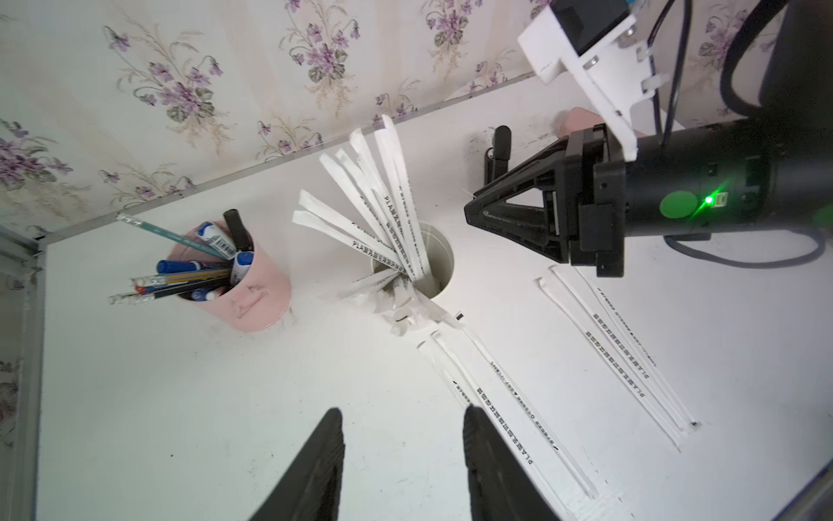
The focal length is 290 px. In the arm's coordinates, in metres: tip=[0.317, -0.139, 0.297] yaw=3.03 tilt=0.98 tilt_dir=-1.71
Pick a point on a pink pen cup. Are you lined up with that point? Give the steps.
Pink pen cup: pixel (253, 305)
Spot straight below the gripper: (403, 428)
Gap right in the image ≈ -0.173 m
Gap up in the image ≈ 0.116 m
Image right, in the arm's axes = (cos(yaw), sin(yaw)) = (cos(3.03), sin(3.03)) = (-0.994, 0.111)
Image up, in the arm's axes = (-sin(yaw), cos(yaw)) = (-0.111, -0.994)
Move = gap right · image right + gap up · image up = -0.173 · (-0.994, 0.111) + 0.116 · (-0.111, -0.994) = (0.159, -0.135) m
Goal = tip + move = (0.317, -0.139) + (0.159, -0.135) = (0.476, -0.274) m
Length of the move = √(0.159² + (-0.135)²) = 0.209 m
Lined up (within 0.02 m)? 0.209 ≥ 0.02, so no
